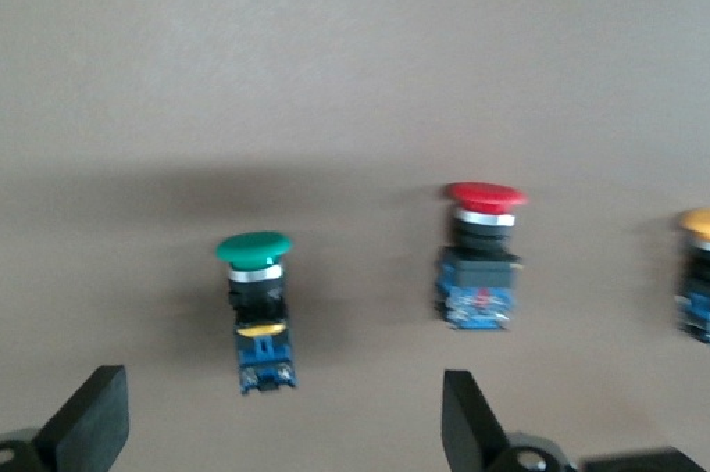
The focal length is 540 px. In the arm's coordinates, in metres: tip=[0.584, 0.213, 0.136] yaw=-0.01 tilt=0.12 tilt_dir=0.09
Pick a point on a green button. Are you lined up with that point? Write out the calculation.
Green button: pixel (256, 306)
Spot straight below the gripper: (275, 281)
Error right in the image ~ -0.010 m
Error up in the image ~ -0.013 m
Image right, in the arm's axes = (cos(yaw), sin(yaw)) = (cos(-0.01), sin(-0.01)) = (1.000, -0.010)
Image up, in the arm's axes = (-sin(yaw), cos(yaw)) = (0.010, 1.000)
Move = error right * image right + error up * image up = -0.010 * (1.000, -0.010) + (-0.013) * (0.010, 1.000) = (-0.010, -0.013) m
Target = tip + move = (0.584, 0.213) + (-0.010, -0.013) = (0.574, 0.200) m
Distance to move = sqrt((-0.010)**2 + (-0.013)**2) = 0.016 m
Lined up (within 0.02 m)? 0.016 < 0.02, so yes
